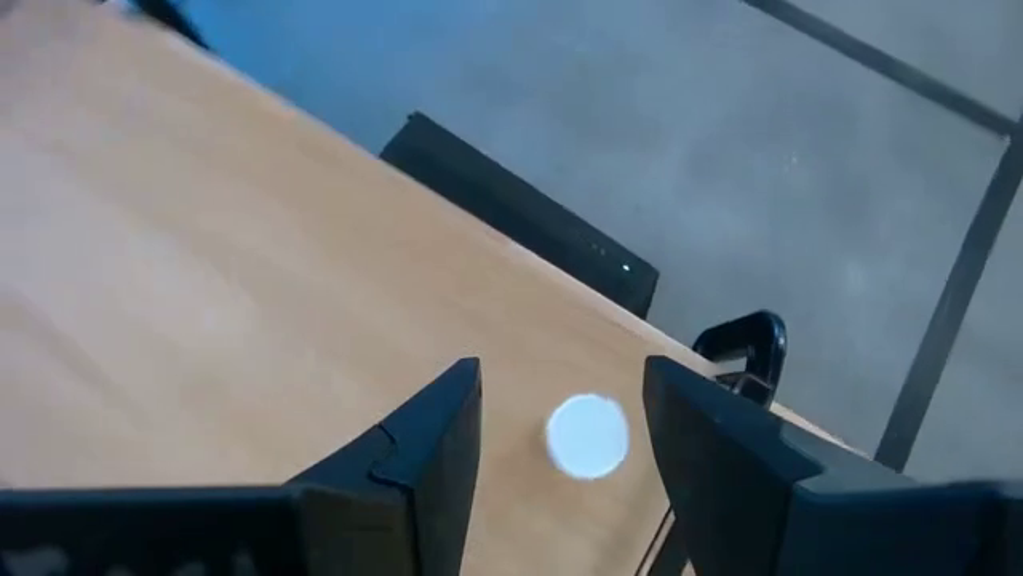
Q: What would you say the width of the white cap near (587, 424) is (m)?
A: 0.026 m
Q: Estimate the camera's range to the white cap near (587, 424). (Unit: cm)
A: 16.9 cm
